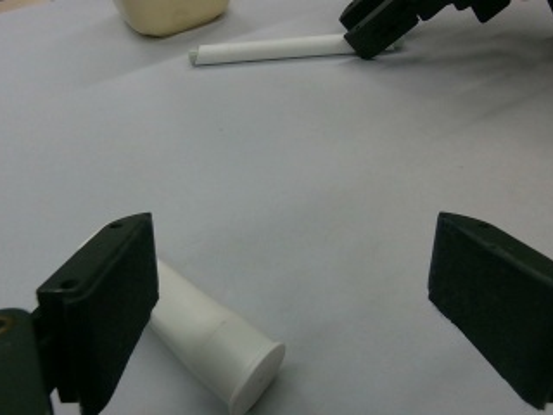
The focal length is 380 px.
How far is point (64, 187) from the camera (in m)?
0.200
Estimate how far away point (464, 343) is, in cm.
13.7
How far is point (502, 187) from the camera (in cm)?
18.0
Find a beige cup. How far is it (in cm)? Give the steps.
Pixel: (159, 18)
Edge pixels: (123, 18), (215, 18)
Apparent span = 215 − 123 = 92 px
True span ≈ 6.9 cm
Depth = focal length × true span ÷ apparent span = 380 × 6.9 ÷ 92 = 28.5 cm
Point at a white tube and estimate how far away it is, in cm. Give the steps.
Pixel: (228, 353)
Edge pixels: (185, 365), (224, 308)
Apparent span = √((224 − 185)² + (365 − 308)²) = 69 px
True span ≈ 2.2 cm
Depth = focal length × true span ÷ apparent span = 380 × 2.2 ÷ 69 = 12.1 cm
